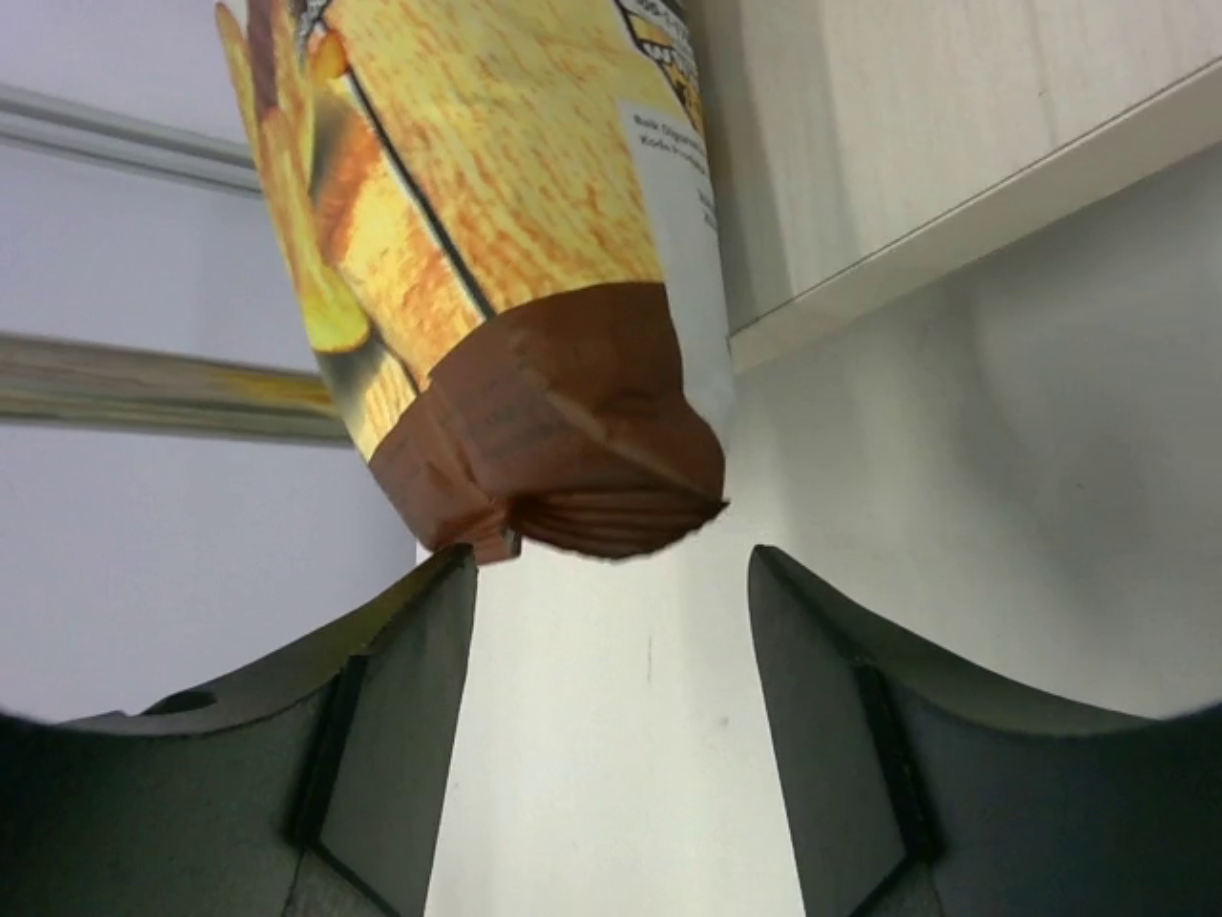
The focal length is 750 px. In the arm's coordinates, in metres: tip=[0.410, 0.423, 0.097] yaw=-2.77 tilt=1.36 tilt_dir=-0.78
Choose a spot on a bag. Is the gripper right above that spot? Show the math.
Bag: at (485, 170)
Going straight down, the gripper lands at: (888, 577)
Offset right in the picture ≈ 0.042 m (measured parallel to the ground, though from here the point appears left of the landing spot)
Offset up in the picture ≈ 0.051 m
Picture right, in the arm's axes = (cos(yaw), sin(yaw)) = (cos(-2.77), sin(-2.77)) = (-0.932, -0.363)
Picture up, in the arm's axes = (-sin(yaw), cos(yaw)) = (0.363, -0.932)
Move = offset right × picture right + offset up × picture up = 0.042 × (-0.932, -0.363) + 0.051 × (0.363, -0.932) = (-0.021, -0.063) m
Goal = tip + move = (0.410, 0.423) + (-0.021, -0.063) = (0.389, 0.360) m
Length of the move = √((-0.021)² + (-0.063)²) = 0.066 m
Lined up (within 0.02 m)? 0.066 ≥ 0.02, so no
